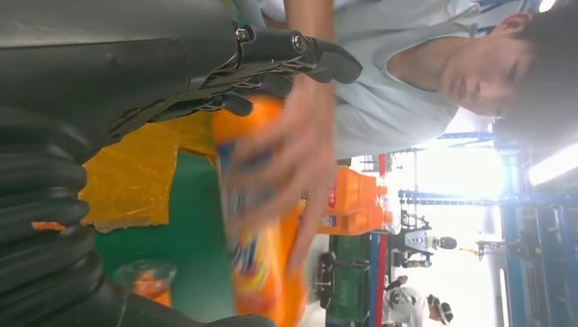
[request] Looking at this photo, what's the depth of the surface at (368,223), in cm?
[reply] ~53.5 centimetres.
